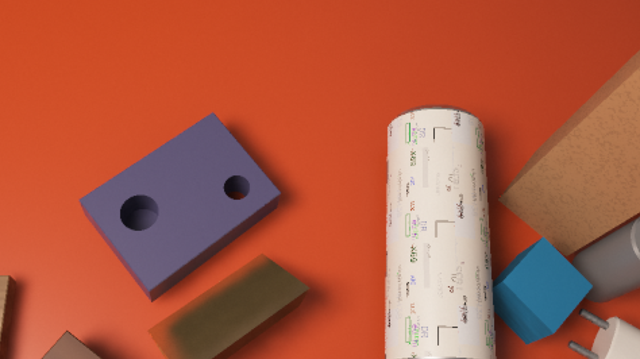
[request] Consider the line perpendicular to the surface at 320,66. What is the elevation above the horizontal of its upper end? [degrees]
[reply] 90
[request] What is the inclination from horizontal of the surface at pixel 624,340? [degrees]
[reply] 2
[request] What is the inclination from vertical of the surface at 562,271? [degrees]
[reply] 90
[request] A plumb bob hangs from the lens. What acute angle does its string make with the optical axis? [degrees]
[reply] 22
